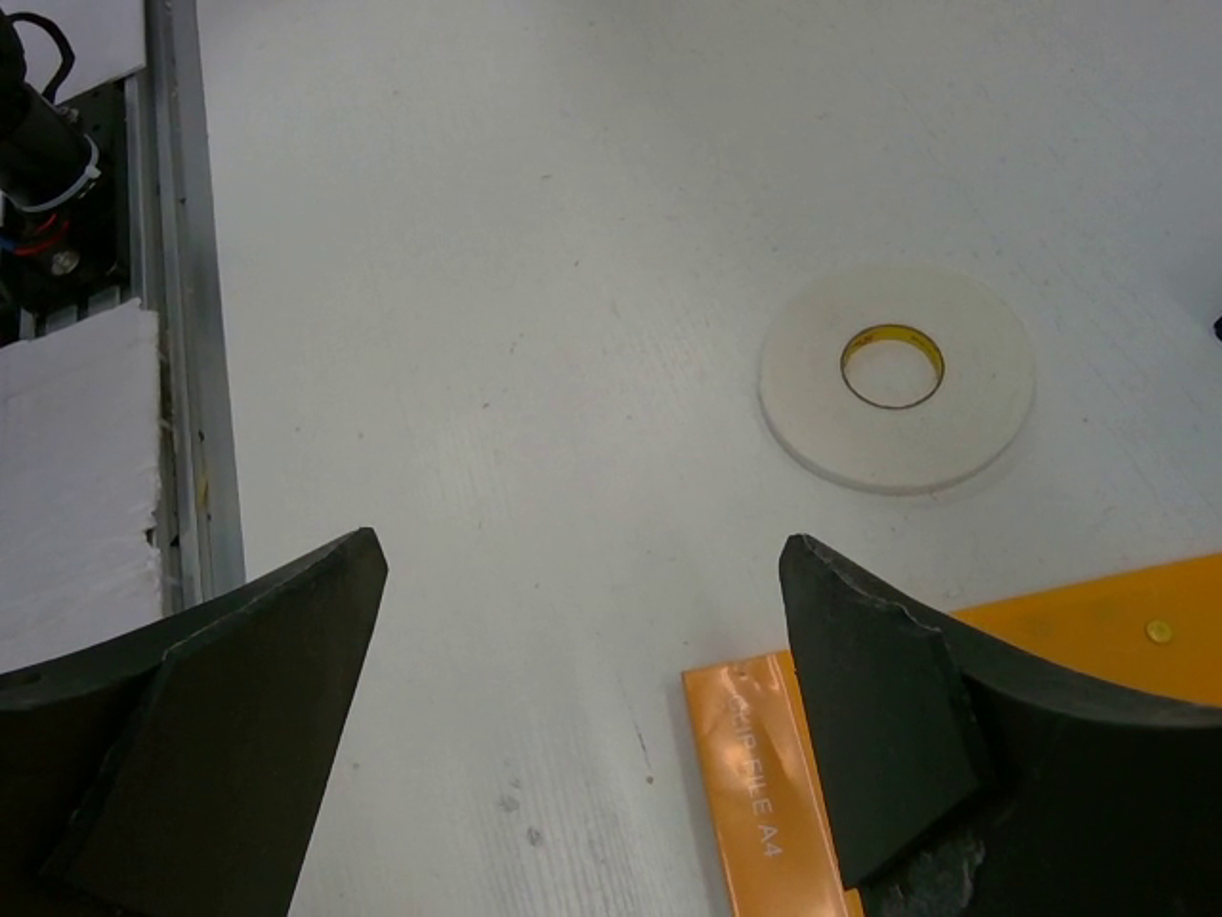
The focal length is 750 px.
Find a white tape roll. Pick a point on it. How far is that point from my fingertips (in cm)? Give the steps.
Where the fingertips would meet: at (579, 553), depth ≈ 14.9 cm
White tape roll: at (927, 444), depth ≈ 29.8 cm
Forward = object depth - fingertip depth = 29.8 - 14.9 = 14.9 cm
Right of the fingertips ≈ 13.3 cm
Down from the fingertips ≈ -2.7 cm
Straight-line distance = √(forward² + right² + down²) = √(14.9² + 13.3² + (-2.7)²) = 20.2 cm
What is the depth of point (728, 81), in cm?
41.4
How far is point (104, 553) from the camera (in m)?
0.37
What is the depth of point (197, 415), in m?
0.40
